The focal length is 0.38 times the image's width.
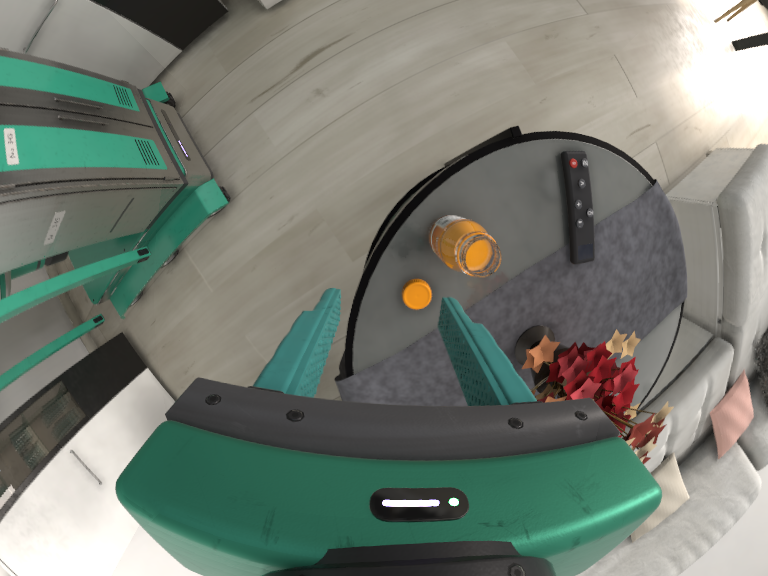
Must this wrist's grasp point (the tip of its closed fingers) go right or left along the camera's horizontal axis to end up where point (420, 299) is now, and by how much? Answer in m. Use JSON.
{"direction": "right", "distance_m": 0.045}

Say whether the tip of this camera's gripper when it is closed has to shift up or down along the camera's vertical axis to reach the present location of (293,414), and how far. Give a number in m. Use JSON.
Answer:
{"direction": "down", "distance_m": 0.017}

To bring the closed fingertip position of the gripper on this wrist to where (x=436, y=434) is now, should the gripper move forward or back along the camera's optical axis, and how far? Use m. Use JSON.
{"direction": "back", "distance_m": 0.143}

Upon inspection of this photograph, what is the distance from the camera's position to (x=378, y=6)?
0.619m

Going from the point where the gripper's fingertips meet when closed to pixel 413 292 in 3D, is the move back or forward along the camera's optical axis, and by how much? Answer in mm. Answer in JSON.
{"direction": "forward", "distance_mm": 182}

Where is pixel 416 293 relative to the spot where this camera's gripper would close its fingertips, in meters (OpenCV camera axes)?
(0.039, -0.007, 0.182)

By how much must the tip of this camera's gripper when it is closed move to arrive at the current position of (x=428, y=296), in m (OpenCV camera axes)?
(0.055, -0.003, 0.184)

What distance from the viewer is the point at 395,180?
31.46 inches

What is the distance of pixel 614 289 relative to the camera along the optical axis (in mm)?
401

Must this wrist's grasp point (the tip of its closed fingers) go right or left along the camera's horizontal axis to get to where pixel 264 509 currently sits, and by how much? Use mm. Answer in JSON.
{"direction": "left", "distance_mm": 26}

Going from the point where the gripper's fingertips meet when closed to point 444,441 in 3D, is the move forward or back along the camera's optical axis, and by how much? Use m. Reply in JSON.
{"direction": "back", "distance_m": 0.145}

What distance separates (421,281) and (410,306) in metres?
0.037

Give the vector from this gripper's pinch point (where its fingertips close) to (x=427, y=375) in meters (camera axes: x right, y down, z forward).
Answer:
(0.064, 0.123, 0.238)

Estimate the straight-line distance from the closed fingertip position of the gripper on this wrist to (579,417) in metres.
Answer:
0.152

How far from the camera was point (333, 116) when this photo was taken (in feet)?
2.431

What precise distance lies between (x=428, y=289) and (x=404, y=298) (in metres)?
0.034

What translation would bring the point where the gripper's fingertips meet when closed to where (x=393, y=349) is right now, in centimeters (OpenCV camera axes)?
(1.0, 7.7, 22.5)

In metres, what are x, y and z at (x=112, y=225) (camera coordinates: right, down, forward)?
(-0.589, -0.136, 0.432)

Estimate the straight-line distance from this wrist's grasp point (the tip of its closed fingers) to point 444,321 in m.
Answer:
0.040

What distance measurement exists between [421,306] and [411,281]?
3.7 cm
